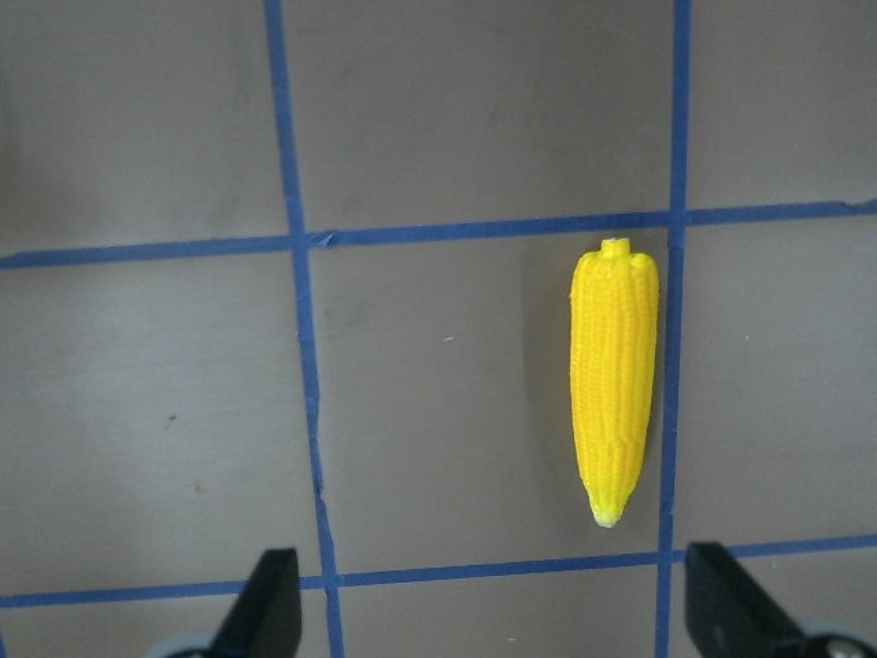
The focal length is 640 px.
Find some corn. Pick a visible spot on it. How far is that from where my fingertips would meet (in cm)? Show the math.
Where the fingertips would meet: at (488, 560), depth: about 16.0 cm
Corn: at (613, 298), depth: about 35.8 cm
Ahead = object depth - fingertip depth = 35.8 - 16.0 = 19.8 cm
Right of the fingertips: about 8.5 cm
Down from the fingertips: about -7.6 cm
Total distance = sqrt(ahead^2 + right^2 + down^2) = sqrt(19.8^2 + 8.5^2 + (-7.6)^2) = 22.8 cm
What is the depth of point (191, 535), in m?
0.439
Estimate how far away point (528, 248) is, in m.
0.399
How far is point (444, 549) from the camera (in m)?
0.449
